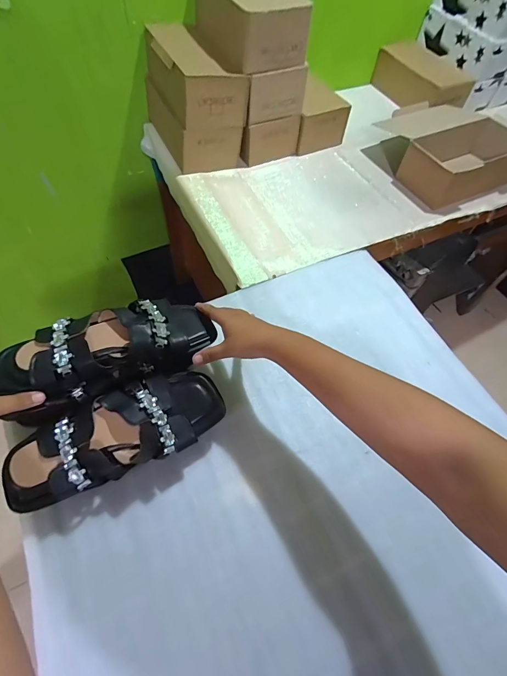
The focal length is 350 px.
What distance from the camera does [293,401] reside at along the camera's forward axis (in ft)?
1.78

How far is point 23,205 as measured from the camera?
1009 millimetres

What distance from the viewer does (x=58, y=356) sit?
39.7cm

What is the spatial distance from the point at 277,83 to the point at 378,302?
51.8 centimetres

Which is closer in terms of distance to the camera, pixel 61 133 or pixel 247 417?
pixel 247 417

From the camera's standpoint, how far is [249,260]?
2.273 feet

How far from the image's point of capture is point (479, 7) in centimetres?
93.1

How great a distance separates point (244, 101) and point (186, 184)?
21.1 centimetres

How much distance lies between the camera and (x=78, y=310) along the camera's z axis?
52.93 inches

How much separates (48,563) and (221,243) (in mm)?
579

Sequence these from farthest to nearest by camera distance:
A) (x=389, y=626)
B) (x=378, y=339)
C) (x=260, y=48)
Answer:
1. (x=260, y=48)
2. (x=378, y=339)
3. (x=389, y=626)

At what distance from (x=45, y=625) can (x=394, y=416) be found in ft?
1.41

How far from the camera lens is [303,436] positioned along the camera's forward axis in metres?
0.51

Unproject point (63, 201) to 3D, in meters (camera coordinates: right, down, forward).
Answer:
(-0.572, -0.412, 1.050)

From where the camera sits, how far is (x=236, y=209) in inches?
30.84

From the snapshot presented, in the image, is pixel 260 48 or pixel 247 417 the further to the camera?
pixel 260 48

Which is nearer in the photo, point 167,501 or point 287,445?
point 167,501

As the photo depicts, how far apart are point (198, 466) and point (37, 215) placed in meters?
0.98

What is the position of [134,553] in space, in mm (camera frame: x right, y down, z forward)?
(-143, 260, 418)

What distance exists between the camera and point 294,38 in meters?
0.69

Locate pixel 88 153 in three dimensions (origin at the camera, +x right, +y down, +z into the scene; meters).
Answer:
(-0.459, -0.512, 0.965)

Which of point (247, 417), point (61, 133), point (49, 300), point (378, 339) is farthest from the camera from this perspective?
point (49, 300)

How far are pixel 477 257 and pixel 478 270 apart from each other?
78 mm
